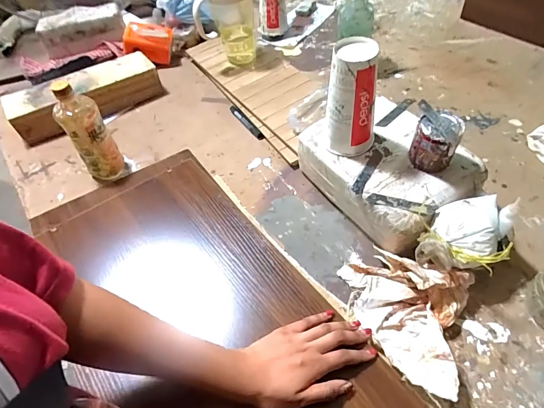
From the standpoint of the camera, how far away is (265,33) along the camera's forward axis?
3.356 feet

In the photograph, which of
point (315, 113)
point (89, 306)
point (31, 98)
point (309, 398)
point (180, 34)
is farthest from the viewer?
point (180, 34)

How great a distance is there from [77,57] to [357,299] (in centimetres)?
102.8

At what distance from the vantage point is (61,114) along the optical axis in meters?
0.648

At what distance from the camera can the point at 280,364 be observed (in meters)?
0.428

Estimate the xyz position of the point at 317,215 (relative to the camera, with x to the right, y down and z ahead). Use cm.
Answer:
(8.5, 2.2, 65.3)

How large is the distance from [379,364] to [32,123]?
877 mm

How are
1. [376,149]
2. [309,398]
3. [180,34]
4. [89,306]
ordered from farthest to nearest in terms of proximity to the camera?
[180,34]
[376,149]
[309,398]
[89,306]

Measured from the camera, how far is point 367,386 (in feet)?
1.453

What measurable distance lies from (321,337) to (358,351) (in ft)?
0.170

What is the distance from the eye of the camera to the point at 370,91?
506mm

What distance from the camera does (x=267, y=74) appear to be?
905mm

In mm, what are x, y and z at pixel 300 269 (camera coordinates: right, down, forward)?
(47, 107, 580)

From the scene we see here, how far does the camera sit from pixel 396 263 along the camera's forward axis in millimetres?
526

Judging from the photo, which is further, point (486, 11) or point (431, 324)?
point (486, 11)

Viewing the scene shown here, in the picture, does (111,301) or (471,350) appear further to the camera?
(471,350)

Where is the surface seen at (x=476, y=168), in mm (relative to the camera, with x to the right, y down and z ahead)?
(326, -56, 555)

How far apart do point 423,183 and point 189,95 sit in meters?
0.670

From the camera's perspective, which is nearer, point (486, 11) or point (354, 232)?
point (354, 232)

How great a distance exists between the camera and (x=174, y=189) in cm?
68.6

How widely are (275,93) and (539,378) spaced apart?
28.13 inches

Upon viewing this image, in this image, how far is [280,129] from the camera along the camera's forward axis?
0.773m

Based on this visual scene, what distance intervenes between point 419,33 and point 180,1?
0.649 meters
